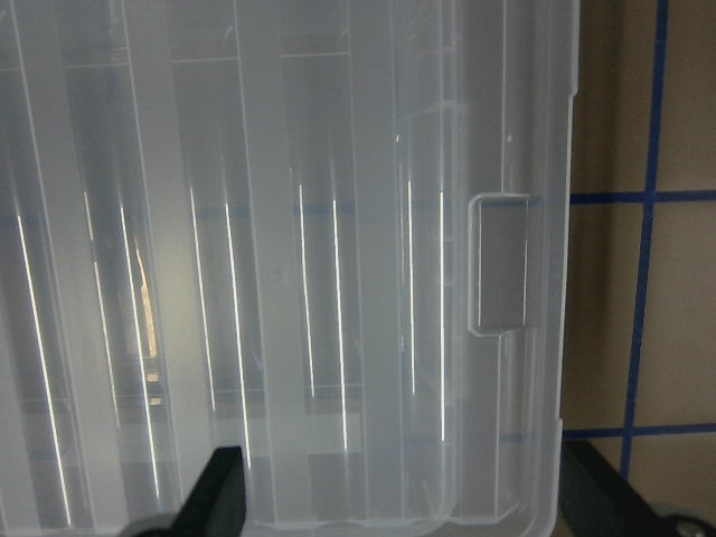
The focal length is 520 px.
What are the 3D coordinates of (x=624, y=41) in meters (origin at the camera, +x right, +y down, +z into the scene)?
(0.231, -0.198, 0.454)

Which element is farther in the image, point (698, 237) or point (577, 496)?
point (698, 237)

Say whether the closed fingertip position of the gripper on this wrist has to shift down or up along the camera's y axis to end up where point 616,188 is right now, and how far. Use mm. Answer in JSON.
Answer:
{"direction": "up", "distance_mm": 131}

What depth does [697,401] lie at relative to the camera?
52.5 centimetres

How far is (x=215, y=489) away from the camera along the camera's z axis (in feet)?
0.399

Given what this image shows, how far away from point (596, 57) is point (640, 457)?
0.398 meters

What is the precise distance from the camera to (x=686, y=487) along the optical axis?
54.6 cm

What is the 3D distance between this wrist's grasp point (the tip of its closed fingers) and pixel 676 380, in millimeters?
475

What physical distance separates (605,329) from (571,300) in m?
0.047

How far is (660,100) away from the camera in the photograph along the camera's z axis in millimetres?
464

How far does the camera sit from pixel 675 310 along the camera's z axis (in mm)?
505

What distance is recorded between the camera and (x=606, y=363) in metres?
0.514

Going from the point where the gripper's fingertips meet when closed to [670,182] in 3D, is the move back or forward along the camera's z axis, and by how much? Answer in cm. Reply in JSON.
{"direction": "forward", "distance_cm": 31.9}

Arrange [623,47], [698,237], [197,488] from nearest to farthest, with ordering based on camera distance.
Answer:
[197,488] → [623,47] → [698,237]

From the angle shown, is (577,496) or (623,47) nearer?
(577,496)

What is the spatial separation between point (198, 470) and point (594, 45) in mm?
471

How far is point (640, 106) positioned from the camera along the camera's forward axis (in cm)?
46.5

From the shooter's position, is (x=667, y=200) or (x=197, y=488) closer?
(x=197, y=488)

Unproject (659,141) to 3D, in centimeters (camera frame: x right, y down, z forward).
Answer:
(27.2, -11.6, 47.2)

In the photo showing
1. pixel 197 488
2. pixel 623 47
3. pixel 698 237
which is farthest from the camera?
pixel 698 237

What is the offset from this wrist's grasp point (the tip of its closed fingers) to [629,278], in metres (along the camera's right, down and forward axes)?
(0.245, -0.049, 0.337)

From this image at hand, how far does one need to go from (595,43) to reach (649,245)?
0.629 feet

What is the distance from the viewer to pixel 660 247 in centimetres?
49.1

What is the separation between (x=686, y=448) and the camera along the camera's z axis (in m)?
0.536

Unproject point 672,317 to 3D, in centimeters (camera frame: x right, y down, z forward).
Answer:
(30.5, 4.7, 50.6)

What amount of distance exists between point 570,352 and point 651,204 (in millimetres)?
160

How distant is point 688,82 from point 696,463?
1.258ft
